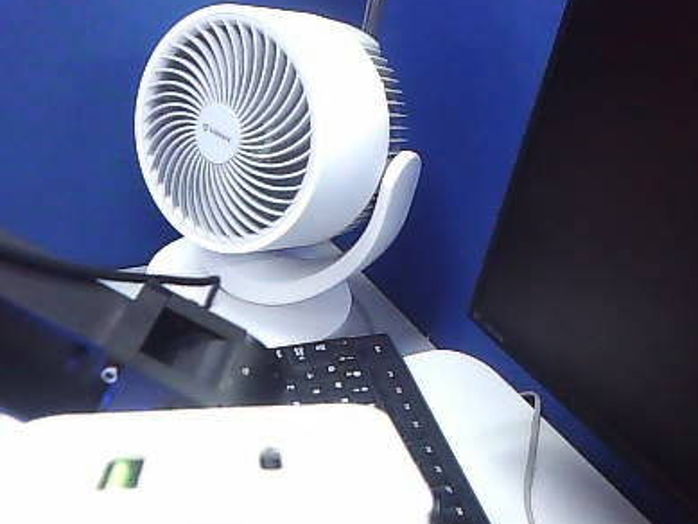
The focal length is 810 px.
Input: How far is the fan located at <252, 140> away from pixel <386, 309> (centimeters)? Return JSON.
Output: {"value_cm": 30}
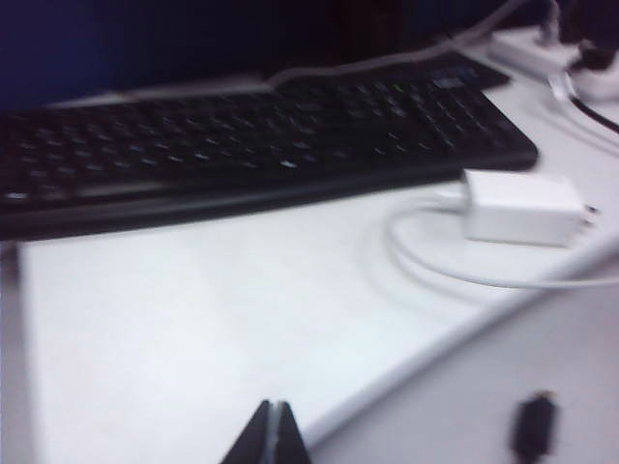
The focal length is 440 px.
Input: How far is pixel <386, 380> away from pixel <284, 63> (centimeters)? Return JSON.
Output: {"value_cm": 44}
